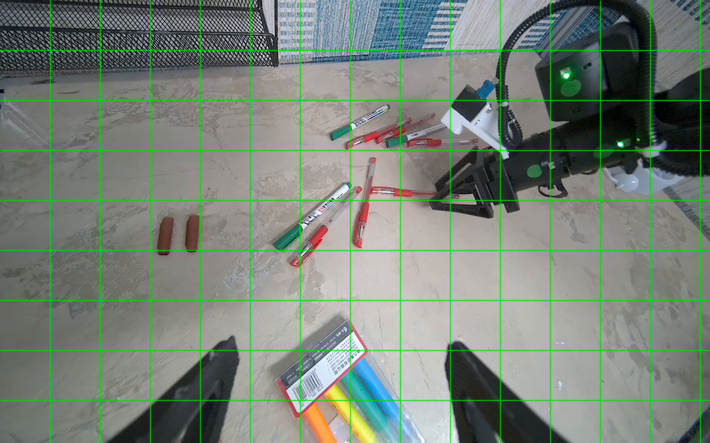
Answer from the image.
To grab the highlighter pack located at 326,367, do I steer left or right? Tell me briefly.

Should be left.

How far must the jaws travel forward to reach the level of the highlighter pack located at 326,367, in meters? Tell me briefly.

Looks like 0.103 meters.

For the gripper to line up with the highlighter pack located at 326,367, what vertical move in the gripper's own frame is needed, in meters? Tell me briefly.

0.162 meters down in the tool frame.

